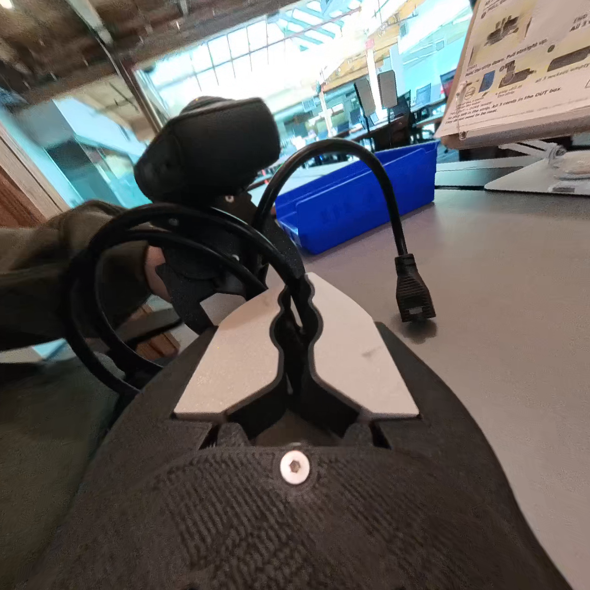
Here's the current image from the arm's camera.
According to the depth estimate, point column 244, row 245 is 0.166m from the camera.
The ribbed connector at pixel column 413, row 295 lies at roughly 0.219m from the camera.
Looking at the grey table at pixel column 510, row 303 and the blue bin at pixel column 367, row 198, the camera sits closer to the grey table.
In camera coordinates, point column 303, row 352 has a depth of 0.157m.
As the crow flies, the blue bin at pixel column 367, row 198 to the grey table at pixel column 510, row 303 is 0.296m.
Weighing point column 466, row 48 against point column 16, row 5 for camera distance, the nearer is point column 466, row 48.
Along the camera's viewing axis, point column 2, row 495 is 0.196m out.
